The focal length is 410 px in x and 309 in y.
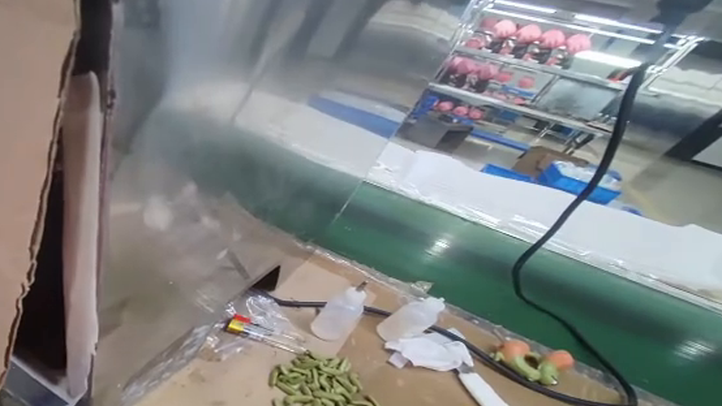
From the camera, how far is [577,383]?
0.553 metres

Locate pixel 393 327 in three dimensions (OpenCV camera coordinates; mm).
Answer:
(36, 183, 472)

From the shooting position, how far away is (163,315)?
24.5 cm

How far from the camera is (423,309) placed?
1.522ft

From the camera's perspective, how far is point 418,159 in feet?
3.875

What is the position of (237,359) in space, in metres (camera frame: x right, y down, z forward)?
(-0.110, 0.197, 0.356)

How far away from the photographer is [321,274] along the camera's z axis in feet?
1.823

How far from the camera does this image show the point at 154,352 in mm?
234

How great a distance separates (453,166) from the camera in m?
1.217

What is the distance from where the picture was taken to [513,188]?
1178 millimetres

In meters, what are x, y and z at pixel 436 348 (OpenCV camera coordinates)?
(0.080, 0.211, 0.477)

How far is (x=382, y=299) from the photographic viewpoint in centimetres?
54.9
